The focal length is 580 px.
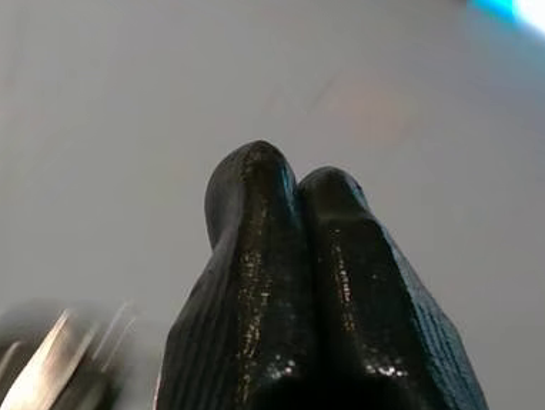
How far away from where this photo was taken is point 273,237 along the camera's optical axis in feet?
0.229

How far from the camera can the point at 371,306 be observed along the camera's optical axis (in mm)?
63

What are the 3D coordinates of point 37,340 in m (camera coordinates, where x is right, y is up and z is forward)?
(-0.059, -0.034, 0.145)

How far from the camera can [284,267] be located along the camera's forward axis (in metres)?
0.066

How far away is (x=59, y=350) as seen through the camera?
0.474ft

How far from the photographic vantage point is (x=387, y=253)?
70 millimetres

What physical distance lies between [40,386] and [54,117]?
120 mm

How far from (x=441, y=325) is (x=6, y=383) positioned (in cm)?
10.9

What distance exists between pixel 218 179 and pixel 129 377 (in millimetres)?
73

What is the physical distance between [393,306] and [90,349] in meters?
0.106

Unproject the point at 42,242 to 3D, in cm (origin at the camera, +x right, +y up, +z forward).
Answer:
(-7.0, -1.1, 17.3)

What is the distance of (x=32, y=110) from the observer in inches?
8.67

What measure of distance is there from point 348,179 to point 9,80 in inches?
7.40

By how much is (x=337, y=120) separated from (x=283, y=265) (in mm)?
244

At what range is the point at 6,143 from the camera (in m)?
0.201

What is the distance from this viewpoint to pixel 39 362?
14.0 centimetres

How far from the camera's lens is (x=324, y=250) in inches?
2.77

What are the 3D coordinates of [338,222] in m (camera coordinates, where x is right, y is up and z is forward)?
(0.008, -0.002, 0.074)
